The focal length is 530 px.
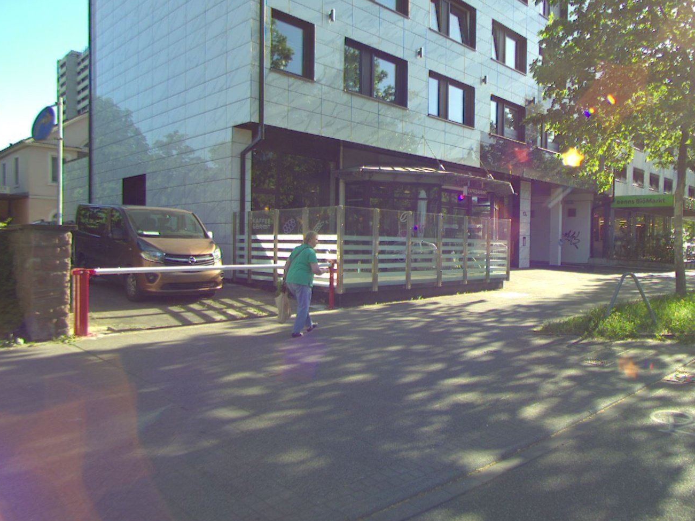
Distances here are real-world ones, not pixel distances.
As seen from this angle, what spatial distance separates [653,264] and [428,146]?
17.7 m

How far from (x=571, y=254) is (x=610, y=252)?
98.4 inches

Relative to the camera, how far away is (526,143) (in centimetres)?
2358

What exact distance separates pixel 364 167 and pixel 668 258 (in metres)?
21.1

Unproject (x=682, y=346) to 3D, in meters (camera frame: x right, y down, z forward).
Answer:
(5.09, 1.25, 7.91)

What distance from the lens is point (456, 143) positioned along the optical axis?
19.9 meters

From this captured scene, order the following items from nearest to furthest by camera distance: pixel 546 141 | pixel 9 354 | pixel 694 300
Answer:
pixel 9 354
pixel 694 300
pixel 546 141

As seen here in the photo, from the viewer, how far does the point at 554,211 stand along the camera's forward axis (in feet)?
96.1

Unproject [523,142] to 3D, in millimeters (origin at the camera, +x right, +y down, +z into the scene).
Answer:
(7866, -5075, 23366)

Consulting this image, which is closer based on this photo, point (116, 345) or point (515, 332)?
point (116, 345)

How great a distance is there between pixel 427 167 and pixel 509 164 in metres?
6.87

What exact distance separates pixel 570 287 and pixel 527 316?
6578mm

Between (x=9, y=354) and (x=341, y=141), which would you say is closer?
(x=9, y=354)

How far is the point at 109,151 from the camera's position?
20928 mm

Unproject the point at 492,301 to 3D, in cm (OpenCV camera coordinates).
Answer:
(339, 92, 1228)

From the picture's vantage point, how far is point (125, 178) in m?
20.2

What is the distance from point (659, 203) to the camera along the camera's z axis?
1196 inches

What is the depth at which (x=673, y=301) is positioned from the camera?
10.2m

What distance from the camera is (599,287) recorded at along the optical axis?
16152 millimetres

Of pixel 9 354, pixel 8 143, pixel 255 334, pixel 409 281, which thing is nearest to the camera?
pixel 9 354

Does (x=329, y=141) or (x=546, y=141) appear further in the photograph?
(x=546, y=141)

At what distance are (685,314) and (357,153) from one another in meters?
11.3

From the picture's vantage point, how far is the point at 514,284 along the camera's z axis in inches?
651
